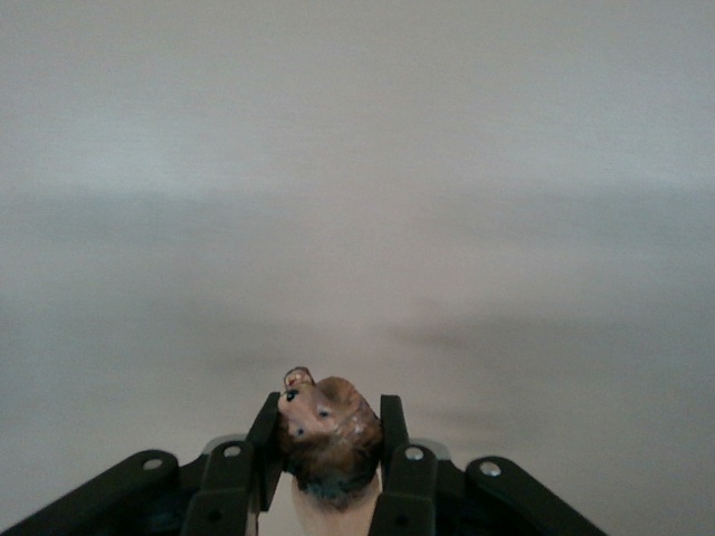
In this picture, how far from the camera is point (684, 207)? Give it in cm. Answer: 25.0 centimetres
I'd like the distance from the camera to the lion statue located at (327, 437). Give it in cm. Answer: 12.7 centimetres
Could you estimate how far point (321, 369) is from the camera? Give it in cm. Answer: 28.3 centimetres
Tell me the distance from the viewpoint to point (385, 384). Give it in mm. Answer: 282 millimetres
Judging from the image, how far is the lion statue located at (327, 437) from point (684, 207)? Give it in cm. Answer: 24.9 centimetres
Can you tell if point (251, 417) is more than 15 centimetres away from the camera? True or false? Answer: true
